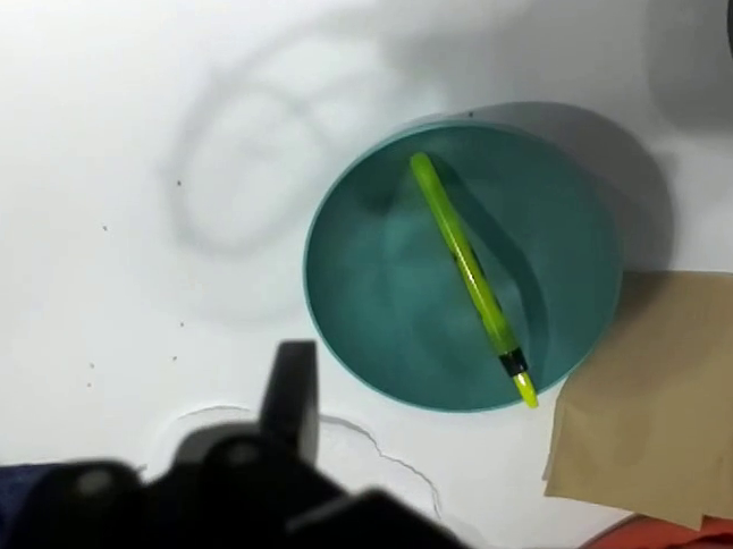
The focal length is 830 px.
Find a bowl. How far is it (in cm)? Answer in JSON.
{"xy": [377, 286], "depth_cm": 50.7}
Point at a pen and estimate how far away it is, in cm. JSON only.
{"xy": [466, 258], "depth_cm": 47.2}
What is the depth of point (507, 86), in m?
0.461
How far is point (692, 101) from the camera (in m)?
0.467
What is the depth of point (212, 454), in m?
0.115
